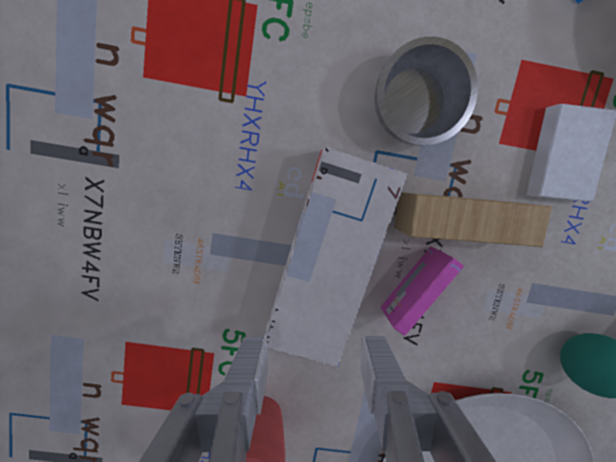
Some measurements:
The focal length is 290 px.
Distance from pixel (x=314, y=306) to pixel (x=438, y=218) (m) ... 0.094
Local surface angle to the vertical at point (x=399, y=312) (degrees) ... 1
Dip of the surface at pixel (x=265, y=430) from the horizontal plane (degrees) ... 85
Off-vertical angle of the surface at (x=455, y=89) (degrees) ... 18
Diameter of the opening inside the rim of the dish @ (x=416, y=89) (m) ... 0.052
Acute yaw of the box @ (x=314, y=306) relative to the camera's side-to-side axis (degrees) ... 73
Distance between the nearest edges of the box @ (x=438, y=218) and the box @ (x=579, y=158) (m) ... 0.009
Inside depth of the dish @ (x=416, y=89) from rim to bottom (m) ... 0.021
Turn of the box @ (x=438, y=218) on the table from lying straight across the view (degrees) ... 5
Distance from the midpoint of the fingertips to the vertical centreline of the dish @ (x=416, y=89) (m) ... 0.146
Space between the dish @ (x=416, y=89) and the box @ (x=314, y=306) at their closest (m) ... 0.018
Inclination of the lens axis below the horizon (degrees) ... 79
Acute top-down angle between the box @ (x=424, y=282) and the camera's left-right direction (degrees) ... 53
